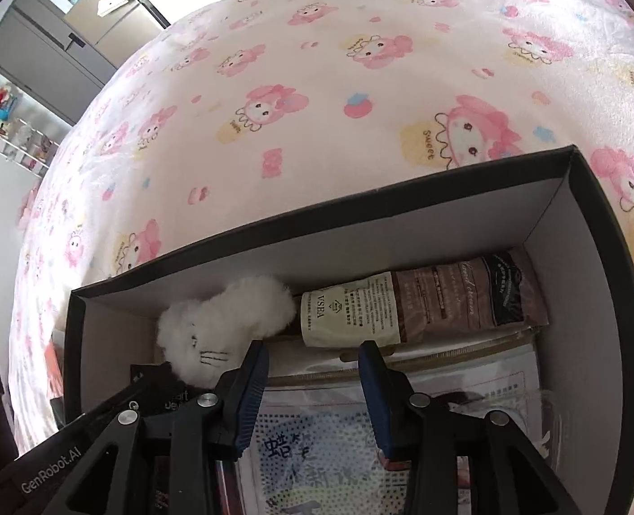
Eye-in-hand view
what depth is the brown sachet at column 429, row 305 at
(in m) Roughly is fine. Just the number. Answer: 0.12
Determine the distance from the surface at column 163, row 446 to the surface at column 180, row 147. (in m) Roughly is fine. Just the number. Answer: 0.32
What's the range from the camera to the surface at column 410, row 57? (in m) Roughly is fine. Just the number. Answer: 0.23
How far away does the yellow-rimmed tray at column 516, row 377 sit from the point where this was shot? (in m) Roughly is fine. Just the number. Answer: No yellow-rimmed tray visible.
